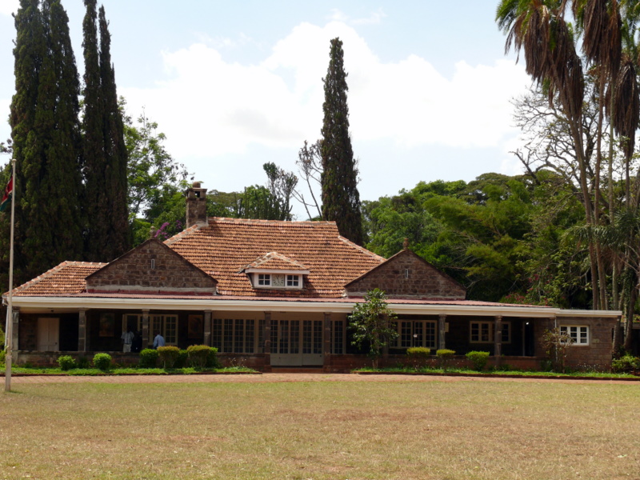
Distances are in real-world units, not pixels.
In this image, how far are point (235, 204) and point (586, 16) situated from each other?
33.9m

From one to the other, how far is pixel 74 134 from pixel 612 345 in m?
24.2

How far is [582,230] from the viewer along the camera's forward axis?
2802 centimetres

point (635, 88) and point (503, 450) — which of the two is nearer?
point (503, 450)

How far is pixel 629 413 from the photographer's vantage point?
1546 cm

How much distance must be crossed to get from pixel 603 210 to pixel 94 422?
26144 mm

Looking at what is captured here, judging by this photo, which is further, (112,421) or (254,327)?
(254,327)

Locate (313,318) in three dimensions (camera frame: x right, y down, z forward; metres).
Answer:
(-0.24, 2.77, 28.81)

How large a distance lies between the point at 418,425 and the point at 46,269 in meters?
24.1

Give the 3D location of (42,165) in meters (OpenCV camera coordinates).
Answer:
(-11.76, -3.17, 34.75)

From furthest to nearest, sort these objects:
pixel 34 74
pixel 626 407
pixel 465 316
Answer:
pixel 34 74
pixel 465 316
pixel 626 407

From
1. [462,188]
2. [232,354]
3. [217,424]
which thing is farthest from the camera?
[462,188]

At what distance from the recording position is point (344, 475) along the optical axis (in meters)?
9.20

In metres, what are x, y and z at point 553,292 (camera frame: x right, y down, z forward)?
(9.69, 2.18, 34.03)

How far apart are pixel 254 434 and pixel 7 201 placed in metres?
9.58

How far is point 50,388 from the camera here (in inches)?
736

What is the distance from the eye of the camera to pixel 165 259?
27.5 metres

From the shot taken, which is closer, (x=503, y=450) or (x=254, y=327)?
(x=503, y=450)

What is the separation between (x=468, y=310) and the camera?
26.3m

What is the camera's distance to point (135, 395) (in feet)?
56.3

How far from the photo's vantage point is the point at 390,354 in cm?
2648

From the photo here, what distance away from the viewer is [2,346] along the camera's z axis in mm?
31750

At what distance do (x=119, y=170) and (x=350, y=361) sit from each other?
17.5 meters
